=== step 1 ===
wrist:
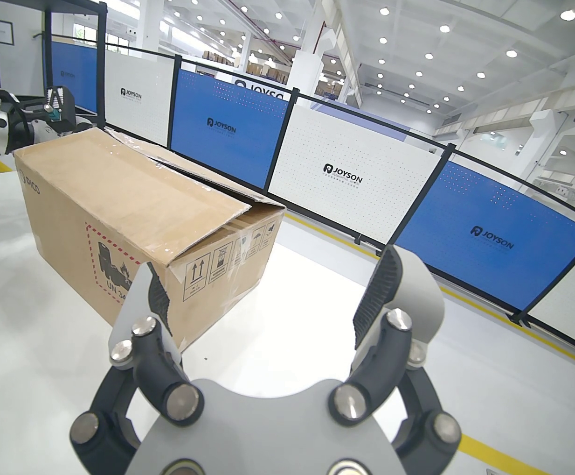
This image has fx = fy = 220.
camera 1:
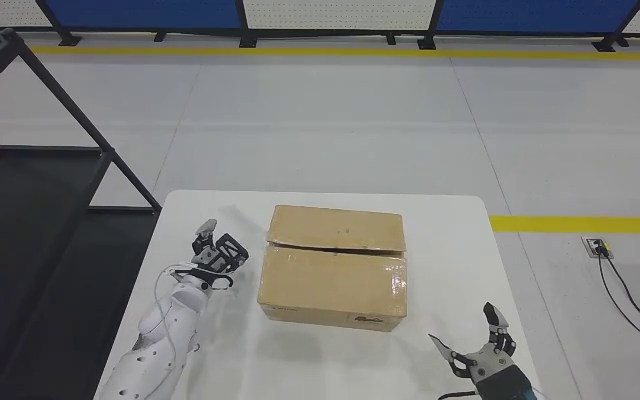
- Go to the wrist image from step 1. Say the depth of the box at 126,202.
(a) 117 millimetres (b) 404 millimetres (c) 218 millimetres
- c
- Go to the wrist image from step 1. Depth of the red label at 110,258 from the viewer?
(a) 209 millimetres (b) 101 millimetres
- a
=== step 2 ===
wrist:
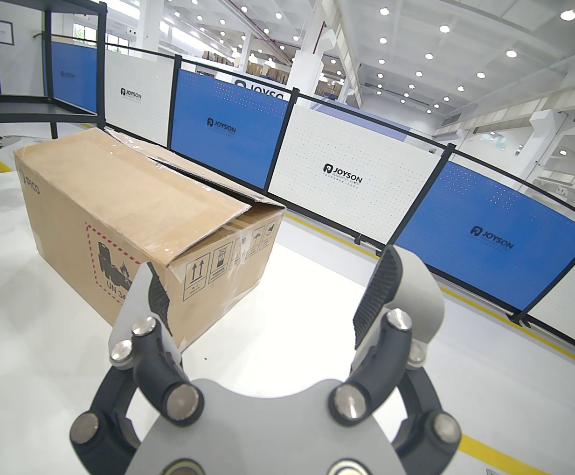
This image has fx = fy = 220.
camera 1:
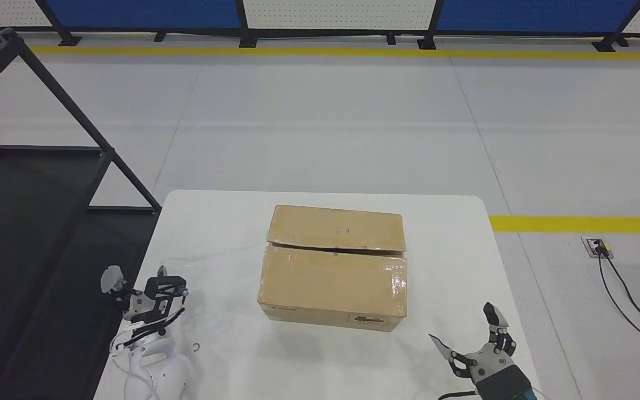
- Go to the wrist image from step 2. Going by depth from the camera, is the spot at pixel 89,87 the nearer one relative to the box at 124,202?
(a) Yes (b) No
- b
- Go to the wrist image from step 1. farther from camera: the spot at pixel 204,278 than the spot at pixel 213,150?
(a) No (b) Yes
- a
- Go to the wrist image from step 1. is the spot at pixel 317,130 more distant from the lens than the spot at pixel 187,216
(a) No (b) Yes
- b
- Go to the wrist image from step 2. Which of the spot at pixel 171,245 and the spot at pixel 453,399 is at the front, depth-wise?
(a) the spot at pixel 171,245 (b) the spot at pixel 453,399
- a
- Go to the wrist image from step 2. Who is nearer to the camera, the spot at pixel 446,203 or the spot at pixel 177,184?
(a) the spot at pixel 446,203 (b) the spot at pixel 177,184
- b
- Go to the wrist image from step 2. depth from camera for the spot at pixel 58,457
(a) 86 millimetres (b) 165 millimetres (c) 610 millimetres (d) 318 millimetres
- b
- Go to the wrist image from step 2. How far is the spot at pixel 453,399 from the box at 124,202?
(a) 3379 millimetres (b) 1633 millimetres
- b
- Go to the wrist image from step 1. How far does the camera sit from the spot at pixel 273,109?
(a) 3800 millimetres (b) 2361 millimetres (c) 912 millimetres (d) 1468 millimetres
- b
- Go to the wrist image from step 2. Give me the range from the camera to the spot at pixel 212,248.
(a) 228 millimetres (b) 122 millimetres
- a
